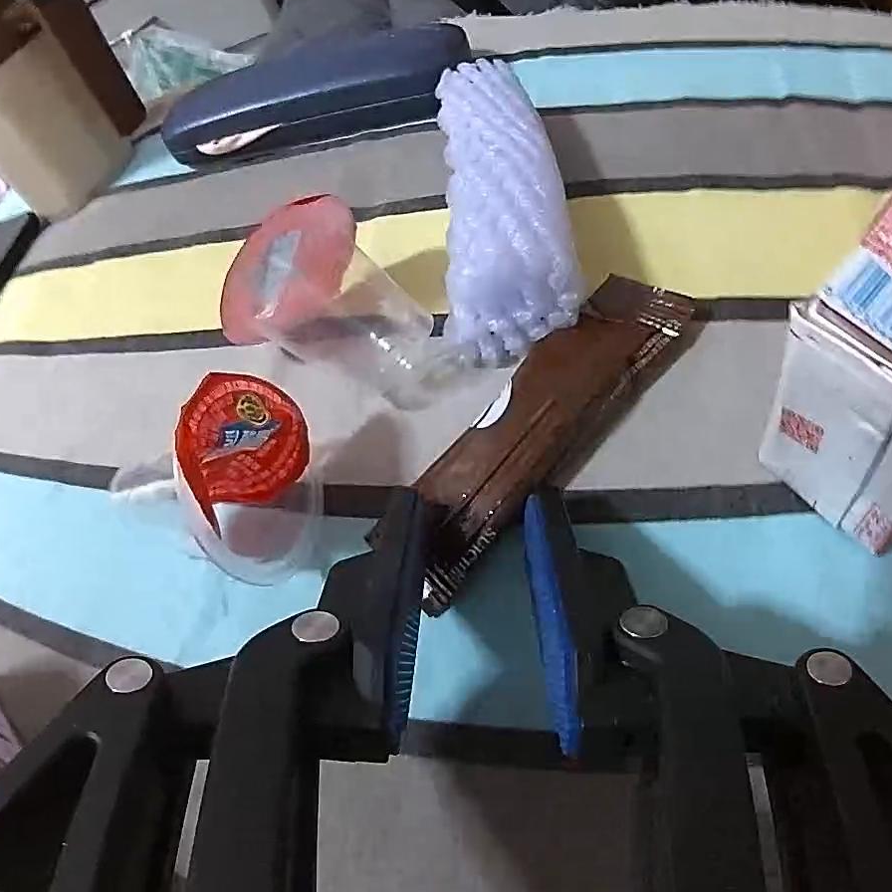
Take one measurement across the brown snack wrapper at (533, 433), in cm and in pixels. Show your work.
Real size ≈ 2.3 cm
Opposite edges: (496, 401), (573, 468)
Size in the image = sqrt((573 - 496)^2 + (468 - 401)^2) = 102 px
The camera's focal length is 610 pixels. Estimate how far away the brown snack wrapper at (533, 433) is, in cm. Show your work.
Depth = focal length * real size / size in the image = 610 * 2.3 / 102 = 13.8 cm
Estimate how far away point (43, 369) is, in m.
0.203
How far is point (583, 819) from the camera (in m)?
0.088
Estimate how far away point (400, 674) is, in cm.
7.4
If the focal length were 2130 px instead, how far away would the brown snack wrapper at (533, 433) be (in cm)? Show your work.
Depth = focal length * real size / size in the image = 2130 * 2.3 / 102 = 48.0 cm
